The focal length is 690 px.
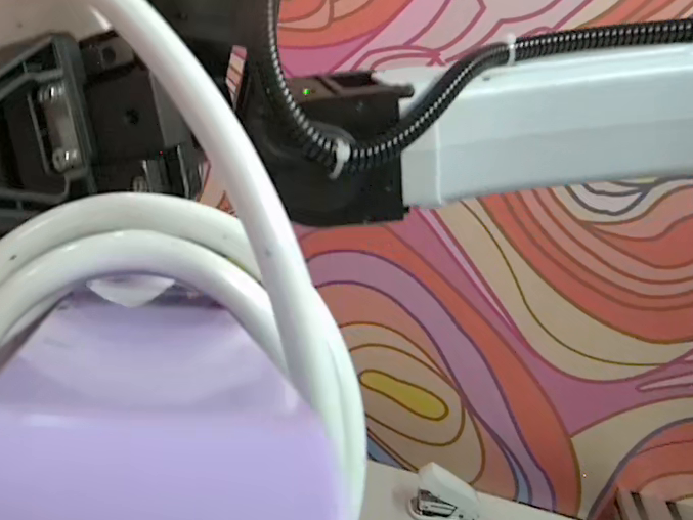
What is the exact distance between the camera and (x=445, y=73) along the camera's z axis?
336mm

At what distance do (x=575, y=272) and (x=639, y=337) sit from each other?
0.08 m

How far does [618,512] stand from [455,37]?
464 millimetres

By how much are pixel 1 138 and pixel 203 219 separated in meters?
0.14

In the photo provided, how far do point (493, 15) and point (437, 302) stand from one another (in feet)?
0.93

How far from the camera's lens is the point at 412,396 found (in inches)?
33.42

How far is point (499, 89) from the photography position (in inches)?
13.32

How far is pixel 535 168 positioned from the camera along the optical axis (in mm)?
356

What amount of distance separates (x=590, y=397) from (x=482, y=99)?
548mm

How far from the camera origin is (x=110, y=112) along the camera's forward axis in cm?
22.0

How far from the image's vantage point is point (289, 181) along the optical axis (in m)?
0.31

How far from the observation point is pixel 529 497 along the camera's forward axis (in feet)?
2.86

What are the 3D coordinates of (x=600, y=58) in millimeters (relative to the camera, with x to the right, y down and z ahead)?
(112, -91, 358)

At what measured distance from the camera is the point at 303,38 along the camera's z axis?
0.74m

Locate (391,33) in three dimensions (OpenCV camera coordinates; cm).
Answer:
(4.3, -21.9, 72.4)

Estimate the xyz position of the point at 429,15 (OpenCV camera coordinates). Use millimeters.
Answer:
(79, -231, 715)

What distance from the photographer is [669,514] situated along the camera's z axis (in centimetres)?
83.6
